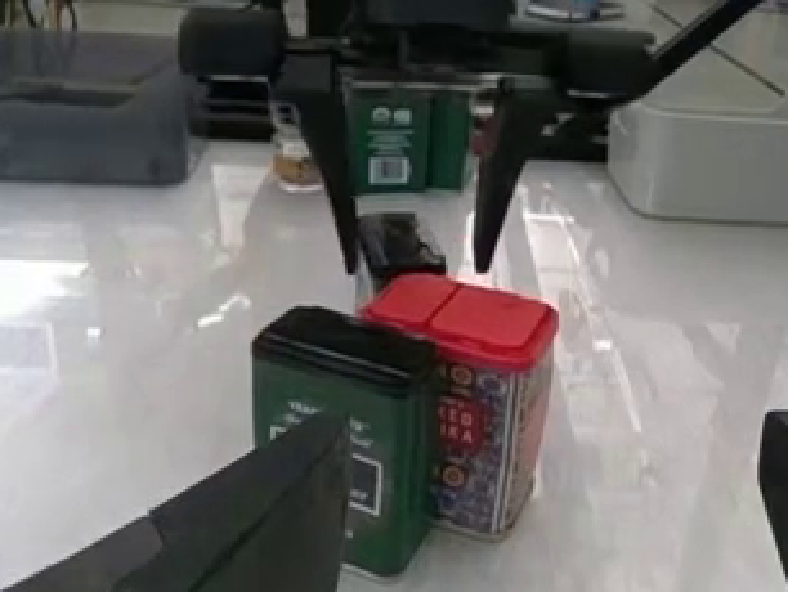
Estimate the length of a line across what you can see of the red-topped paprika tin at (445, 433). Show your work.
Physical size ≈ 8.8 cm
Opposite edges: (435, 520), (464, 287)
Size in the image = √((464 - 435)² + (520 - 287)²) = 235 px
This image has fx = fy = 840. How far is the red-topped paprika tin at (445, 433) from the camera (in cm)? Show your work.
Depth = focal length × physical size / size in the image = 840 × 8.8 / 235 = 31.5 cm
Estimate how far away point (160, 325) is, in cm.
44.0
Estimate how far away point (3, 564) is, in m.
0.287
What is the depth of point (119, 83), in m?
0.631
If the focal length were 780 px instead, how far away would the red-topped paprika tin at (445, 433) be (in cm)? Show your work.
Depth = focal length × physical size / size in the image = 780 × 8.8 / 235 = 29.2 cm
